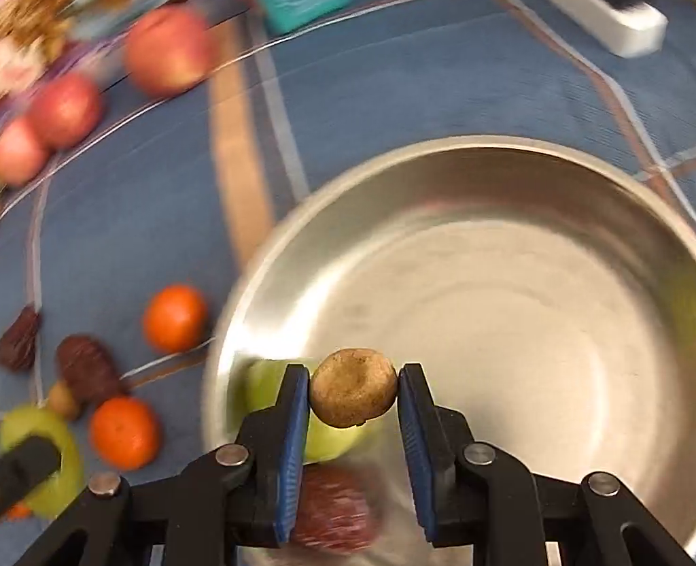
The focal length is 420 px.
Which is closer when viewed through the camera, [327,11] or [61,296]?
[61,296]

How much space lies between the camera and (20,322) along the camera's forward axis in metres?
0.242

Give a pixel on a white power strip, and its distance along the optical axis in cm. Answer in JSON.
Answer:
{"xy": [596, 0], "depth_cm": 19.9}

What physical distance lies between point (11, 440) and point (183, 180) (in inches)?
7.47

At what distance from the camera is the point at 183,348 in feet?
0.655

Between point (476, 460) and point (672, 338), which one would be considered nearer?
point (476, 460)

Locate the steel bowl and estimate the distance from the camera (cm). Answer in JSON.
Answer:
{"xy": [555, 224], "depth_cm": 18.1}

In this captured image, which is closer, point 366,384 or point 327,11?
point 366,384

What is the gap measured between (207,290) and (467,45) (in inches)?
8.88

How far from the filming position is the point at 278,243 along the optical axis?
18.5 cm

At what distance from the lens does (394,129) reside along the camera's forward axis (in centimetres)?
22.3

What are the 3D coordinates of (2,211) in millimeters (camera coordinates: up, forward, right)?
(74, 335, -378)

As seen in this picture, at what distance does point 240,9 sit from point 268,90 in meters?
0.152

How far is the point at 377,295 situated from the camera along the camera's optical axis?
0.199 metres

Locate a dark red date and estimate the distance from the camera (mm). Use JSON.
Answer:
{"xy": [334, 510], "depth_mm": 147}

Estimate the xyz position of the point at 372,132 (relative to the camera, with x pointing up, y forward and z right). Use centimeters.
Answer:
(8.5, 22.6, 1.4)

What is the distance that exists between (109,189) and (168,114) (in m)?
0.075

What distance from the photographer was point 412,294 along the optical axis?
7.68 inches

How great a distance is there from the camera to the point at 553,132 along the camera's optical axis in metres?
0.199

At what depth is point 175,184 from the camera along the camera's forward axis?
25.5 centimetres

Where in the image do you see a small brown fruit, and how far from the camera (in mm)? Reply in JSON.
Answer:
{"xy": [353, 388], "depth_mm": 111}
